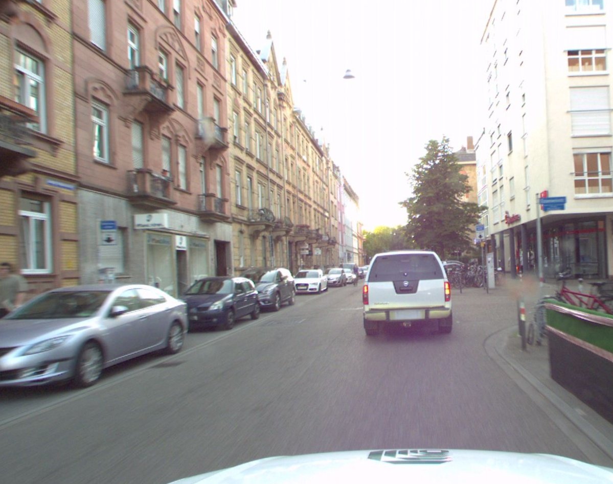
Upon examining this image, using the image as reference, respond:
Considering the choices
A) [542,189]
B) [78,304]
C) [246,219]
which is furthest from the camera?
[246,219]

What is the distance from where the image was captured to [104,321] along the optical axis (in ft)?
27.8

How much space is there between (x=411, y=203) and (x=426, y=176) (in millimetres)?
4455

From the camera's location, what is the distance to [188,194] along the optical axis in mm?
23701

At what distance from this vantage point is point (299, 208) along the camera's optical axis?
161 feet

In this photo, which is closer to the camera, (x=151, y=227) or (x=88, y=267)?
(x=88, y=267)

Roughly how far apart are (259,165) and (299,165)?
46.3ft

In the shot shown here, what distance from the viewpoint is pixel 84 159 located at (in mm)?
16625

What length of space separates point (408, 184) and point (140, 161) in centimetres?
2943

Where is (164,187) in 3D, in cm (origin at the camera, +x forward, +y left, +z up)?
(2039, 513, 199)

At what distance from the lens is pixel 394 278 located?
9.42 metres

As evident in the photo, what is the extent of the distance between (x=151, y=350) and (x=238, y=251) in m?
20.4

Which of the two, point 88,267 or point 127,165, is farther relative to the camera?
point 127,165

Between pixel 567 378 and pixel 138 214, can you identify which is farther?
pixel 138 214

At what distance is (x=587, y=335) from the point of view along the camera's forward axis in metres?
4.57

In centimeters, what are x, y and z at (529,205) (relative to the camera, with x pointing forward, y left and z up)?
(2461, -1187, 195)

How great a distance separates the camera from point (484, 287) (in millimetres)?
23072

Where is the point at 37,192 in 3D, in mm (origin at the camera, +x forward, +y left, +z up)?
(14558, 6733, 1219)

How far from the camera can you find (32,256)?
47.7ft

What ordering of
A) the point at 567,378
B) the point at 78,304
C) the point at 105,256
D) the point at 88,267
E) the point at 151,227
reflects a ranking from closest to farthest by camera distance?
the point at 567,378, the point at 78,304, the point at 88,267, the point at 105,256, the point at 151,227

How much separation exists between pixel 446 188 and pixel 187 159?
981 inches

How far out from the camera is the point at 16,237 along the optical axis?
13.7 metres

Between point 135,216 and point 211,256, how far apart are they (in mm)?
7124
